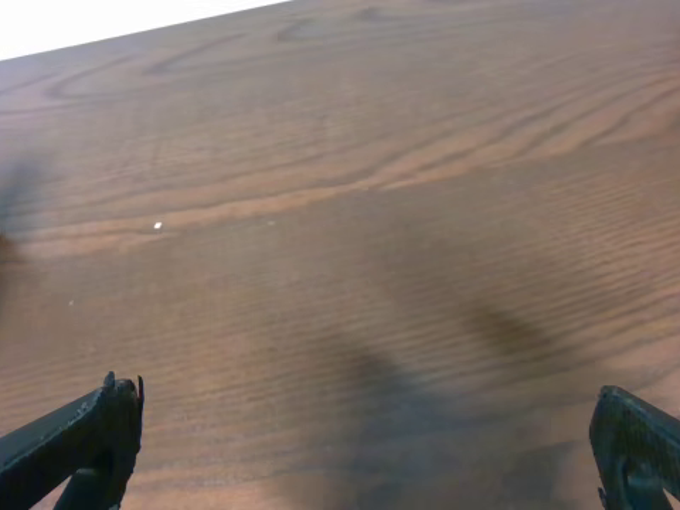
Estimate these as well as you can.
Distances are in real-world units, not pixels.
Operator: What's the distance between the spot at 46,318 and the spot at 451,303? Answer in a sentence.
Robot: Measured point to point, the spot at 46,318 and the spot at 451,303 are 24.5cm apart.
Operator: How far is the spot at 643,410 from me, looking through this camera? Answer in a sentence.
Robot: In this image, the depth of the spot at 643,410 is roughly 7.7cm.
Operator: Can you tell how far the spot at 46,318 is from the camera? Answer in a sentence.
Robot: From the look of it, the spot at 46,318 is 29.0cm from the camera.
Operator: Check which of the spot at 451,303 and the spot at 340,94 is farther from the camera. Answer in a sentence.
Robot: In this photo, of the spot at 451,303 and the spot at 340,94, the more distant one is the spot at 340,94.
Operator: Let me know the depth of the spot at 354,98. Answer in a sentence.
Robot: The camera is separated from the spot at 354,98 by 39.0cm.
Operator: What depth would a depth sensor at the camera report for the spot at 298,459? Answer in a sentence.
Robot: The range from the camera to the spot at 298,459 is 21.2cm.
Operator: I want to know how far the spot at 354,98 is from the spot at 298,459. Answer in a sentence.
Robot: The real-world distance between the spot at 354,98 and the spot at 298,459 is approximately 29.1cm.
Operator: distance camera the spot at 513,63
Answer in a sentence.
Robot: Relative to the camera, the spot at 513,63 sits at a depth of 39.0cm.
